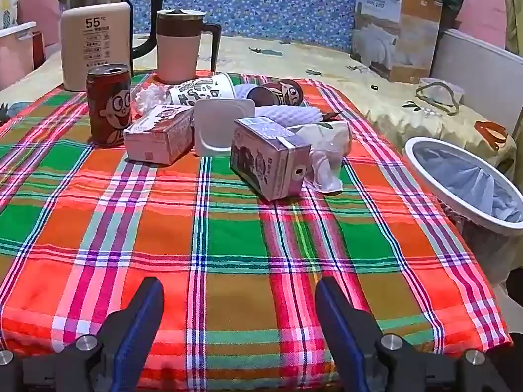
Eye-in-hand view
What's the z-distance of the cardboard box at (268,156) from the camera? 245 millimetres
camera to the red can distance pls 277 millimetres
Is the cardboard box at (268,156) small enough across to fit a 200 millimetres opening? yes
